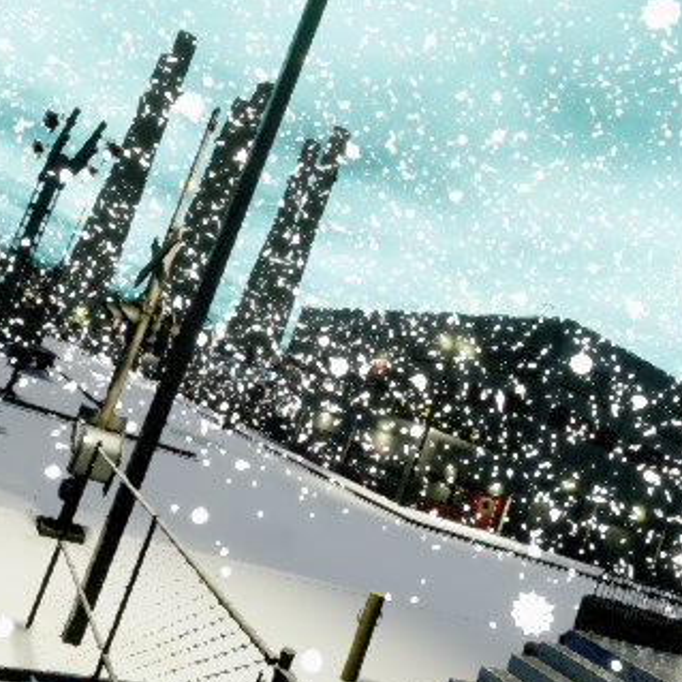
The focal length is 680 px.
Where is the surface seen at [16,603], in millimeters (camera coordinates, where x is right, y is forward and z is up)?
(-3604, 7488, -2937)

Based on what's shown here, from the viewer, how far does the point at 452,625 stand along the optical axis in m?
14.2

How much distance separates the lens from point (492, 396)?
161 ft

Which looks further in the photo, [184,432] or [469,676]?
[184,432]

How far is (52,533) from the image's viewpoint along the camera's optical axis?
10260 millimetres

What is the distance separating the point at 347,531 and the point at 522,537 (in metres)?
25.3

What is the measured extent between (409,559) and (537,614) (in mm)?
20667

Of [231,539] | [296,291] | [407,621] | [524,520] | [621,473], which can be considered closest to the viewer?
[296,291]

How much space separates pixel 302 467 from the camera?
146ft

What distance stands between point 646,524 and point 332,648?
159ft

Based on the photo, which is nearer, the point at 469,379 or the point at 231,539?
the point at 231,539

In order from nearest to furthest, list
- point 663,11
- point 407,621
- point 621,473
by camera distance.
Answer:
1. point 663,11
2. point 407,621
3. point 621,473

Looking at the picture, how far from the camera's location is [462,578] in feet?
74.8

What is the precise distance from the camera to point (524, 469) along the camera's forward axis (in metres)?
44.3

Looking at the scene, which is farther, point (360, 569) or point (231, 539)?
point (360, 569)

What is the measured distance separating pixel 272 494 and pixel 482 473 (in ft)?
66.5

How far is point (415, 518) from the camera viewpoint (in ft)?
115

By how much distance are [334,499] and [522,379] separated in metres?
19.8

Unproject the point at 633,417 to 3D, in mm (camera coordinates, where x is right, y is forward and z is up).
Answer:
(20911, 49004, -5620)

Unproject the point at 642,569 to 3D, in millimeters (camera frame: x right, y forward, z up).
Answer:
(22432, 50860, -17143)

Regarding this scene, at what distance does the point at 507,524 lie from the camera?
1727 inches

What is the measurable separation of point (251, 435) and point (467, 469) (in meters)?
20.3

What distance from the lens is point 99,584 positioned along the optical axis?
709cm
